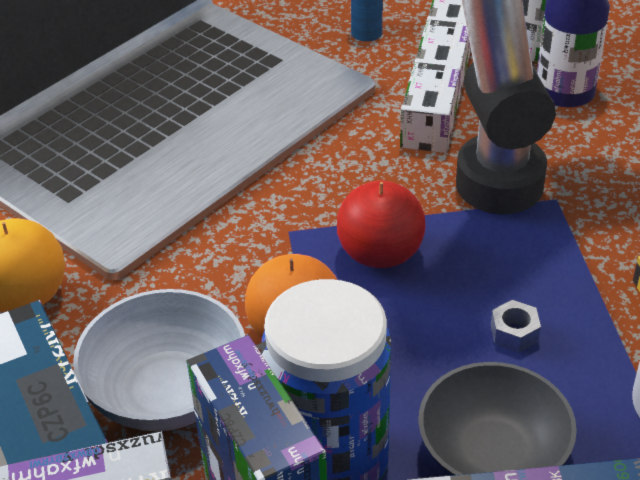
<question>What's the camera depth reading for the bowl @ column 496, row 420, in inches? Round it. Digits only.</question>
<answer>31</answer>
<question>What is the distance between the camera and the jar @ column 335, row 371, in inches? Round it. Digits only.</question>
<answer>25</answer>
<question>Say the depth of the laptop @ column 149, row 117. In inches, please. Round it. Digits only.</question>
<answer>40</answer>
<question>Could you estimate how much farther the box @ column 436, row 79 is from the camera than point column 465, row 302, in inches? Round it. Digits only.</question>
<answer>6</answer>
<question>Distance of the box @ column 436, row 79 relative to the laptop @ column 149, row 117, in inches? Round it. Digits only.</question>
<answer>10</answer>
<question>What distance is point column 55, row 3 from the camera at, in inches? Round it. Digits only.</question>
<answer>41</answer>
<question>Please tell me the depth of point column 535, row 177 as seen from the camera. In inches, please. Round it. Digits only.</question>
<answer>36</answer>
